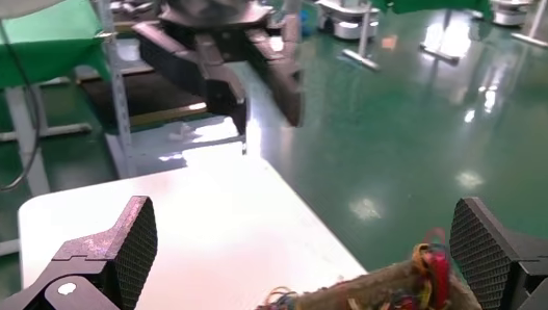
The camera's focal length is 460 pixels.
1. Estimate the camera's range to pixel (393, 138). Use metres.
Somewhere near 2.829 metres.
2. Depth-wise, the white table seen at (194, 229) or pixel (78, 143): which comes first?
It's the white table seen at (194, 229).
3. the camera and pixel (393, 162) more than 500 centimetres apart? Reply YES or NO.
NO
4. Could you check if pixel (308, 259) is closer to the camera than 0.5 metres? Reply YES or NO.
NO
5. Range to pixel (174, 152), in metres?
Pixel (174, 152) sits about 1.730 metres away.
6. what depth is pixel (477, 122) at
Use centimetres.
Somewhere near 310.6 centimetres.
